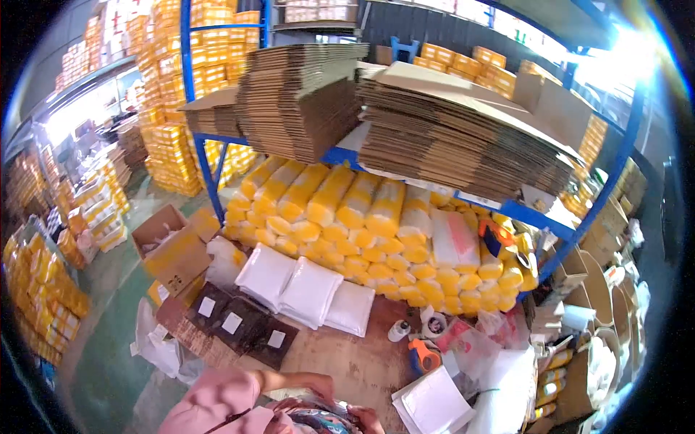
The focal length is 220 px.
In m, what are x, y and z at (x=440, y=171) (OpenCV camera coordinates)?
(0.209, -0.088, 0.417)

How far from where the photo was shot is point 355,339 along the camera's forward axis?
74.3 cm

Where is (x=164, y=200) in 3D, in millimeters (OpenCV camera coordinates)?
(-2347, -183, 2329)

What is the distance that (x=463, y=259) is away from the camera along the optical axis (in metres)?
0.619

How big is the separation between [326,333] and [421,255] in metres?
0.454

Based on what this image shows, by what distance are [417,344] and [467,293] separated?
0.265 meters

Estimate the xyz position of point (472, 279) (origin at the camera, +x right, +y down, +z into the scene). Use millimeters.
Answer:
(462, 227, 645)

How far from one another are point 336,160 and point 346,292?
1.691 feet

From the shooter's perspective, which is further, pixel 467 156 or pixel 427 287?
pixel 427 287

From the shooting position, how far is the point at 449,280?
69.4 centimetres

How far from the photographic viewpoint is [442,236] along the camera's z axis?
631 mm

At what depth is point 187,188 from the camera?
83.13 inches

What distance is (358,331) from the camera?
0.746m

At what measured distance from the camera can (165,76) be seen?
268.6 cm

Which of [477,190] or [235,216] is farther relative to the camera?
[235,216]

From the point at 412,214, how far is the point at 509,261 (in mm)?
400

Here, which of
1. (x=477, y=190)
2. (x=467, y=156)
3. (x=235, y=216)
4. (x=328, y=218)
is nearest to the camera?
(x=467, y=156)

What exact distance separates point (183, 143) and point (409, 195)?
2236mm

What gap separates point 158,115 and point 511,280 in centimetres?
310.3

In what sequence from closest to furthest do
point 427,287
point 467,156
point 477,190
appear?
point 467,156 → point 477,190 → point 427,287

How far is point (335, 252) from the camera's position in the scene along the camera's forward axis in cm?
79.7

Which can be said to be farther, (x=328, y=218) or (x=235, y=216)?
(x=235, y=216)

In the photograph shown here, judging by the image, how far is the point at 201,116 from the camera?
59.4cm
